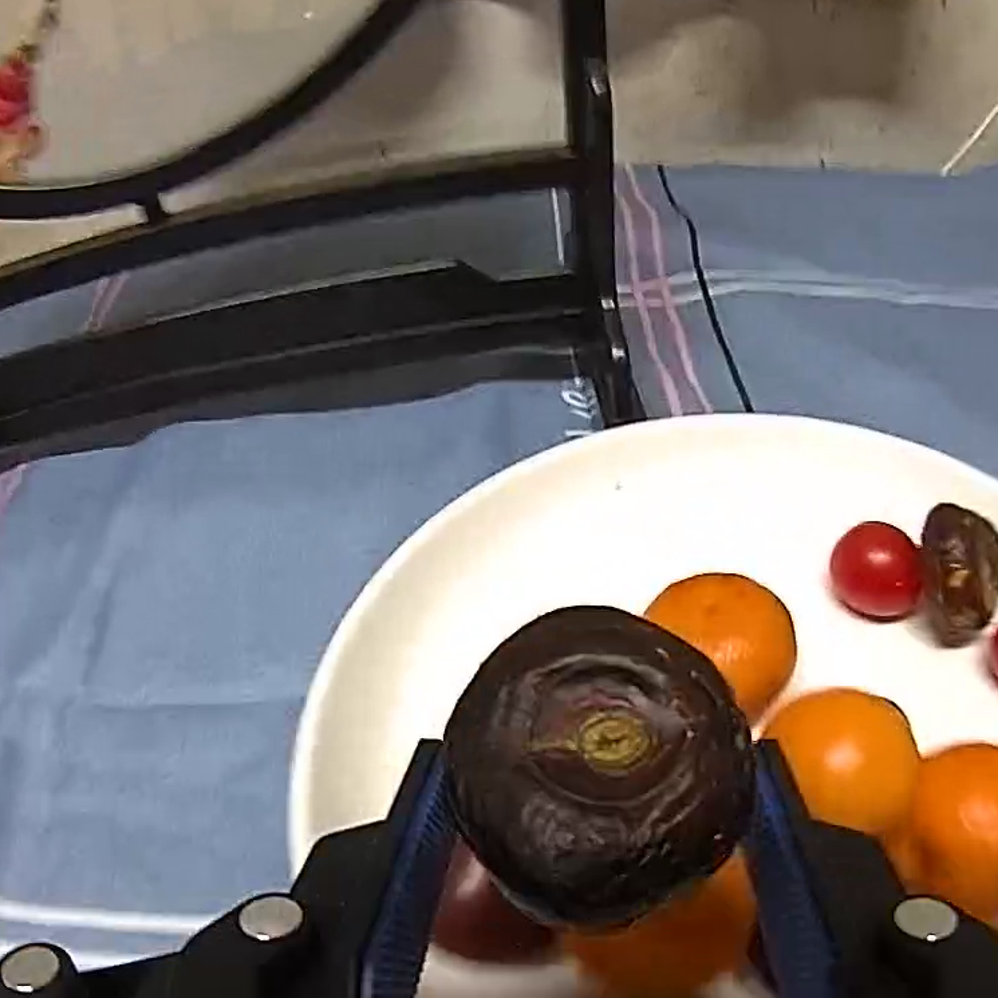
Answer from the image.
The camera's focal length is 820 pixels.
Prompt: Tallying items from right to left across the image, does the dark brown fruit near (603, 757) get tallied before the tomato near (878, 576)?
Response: no

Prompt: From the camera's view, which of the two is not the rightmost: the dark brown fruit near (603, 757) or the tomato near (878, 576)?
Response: the dark brown fruit

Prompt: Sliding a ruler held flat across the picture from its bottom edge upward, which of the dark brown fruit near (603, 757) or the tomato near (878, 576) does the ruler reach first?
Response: the dark brown fruit

